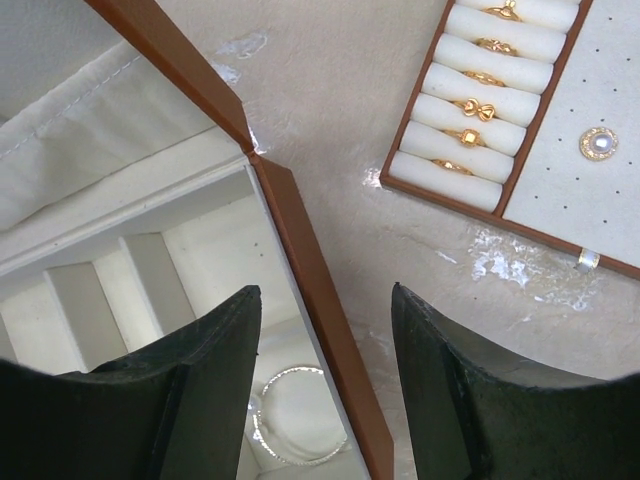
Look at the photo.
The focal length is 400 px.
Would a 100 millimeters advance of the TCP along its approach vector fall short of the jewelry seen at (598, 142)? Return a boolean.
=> false
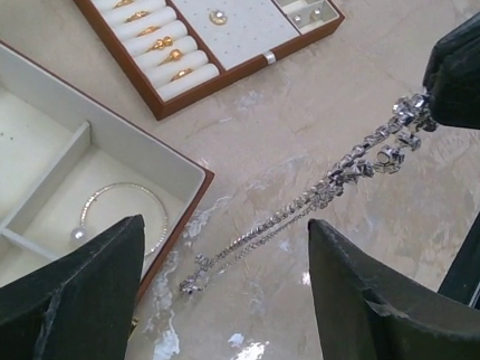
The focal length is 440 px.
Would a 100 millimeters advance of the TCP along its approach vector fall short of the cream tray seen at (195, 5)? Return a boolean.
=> true
